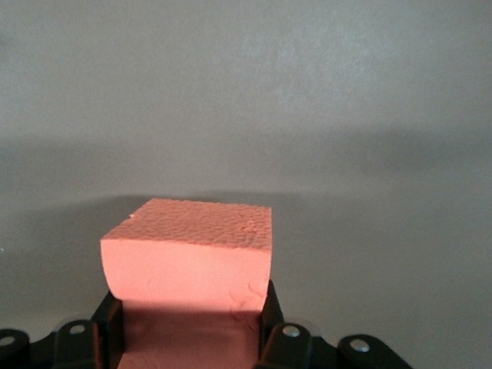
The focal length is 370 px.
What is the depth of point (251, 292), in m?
0.128
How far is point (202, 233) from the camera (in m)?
0.140
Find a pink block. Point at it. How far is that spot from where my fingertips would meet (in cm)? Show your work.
Where the fingertips would meet: at (194, 309), depth ≈ 16.4 cm
Pink block: at (188, 263), depth ≈ 12.7 cm
Forward = object depth − fingertip depth = 12.7 − 16.4 = -3.7 cm
Right of the fingertips ≈ 0.0 cm
Down from the fingertips ≈ -3.0 cm
Straight-line distance = √(forward² + right² + down²) = √((-3.7)² + 0.0² + (-3.0)²) = 4.8 cm
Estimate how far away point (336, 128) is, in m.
0.238
